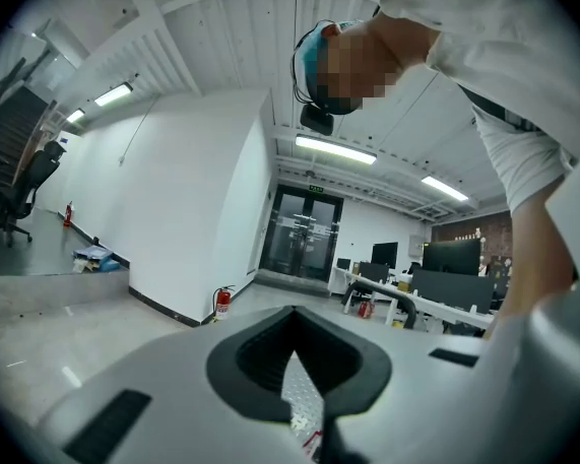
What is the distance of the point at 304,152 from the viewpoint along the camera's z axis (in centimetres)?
282.7

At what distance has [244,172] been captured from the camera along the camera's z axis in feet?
5.248

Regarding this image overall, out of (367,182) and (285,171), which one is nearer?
(367,182)

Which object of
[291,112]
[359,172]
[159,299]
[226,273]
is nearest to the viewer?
[159,299]

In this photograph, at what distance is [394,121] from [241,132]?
6.344 ft

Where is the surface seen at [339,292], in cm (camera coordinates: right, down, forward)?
(122.3, 151.6, 353.3)

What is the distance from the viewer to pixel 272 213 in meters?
3.985

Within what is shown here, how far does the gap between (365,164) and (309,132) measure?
1295 millimetres

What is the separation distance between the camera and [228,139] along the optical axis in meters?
1.399

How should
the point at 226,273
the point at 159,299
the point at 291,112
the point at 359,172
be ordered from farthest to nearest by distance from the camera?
the point at 359,172
the point at 291,112
the point at 226,273
the point at 159,299

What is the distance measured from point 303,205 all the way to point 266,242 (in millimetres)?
1364

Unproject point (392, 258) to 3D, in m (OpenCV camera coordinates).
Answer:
(1.330, 0.346, 1.744)

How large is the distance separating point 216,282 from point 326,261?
2955mm

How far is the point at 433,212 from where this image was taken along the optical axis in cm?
342.5

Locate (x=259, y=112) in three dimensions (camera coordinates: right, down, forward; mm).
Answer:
(-362, -1381, 1490)

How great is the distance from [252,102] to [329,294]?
394.4 centimetres

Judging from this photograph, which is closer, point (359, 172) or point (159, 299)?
point (159, 299)

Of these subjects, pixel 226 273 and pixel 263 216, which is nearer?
pixel 226 273

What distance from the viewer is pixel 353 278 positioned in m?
2.417

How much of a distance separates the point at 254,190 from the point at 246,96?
122.1cm

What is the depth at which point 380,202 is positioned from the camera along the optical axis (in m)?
3.561

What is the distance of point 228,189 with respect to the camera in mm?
1342

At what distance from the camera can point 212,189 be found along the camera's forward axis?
1.338 meters
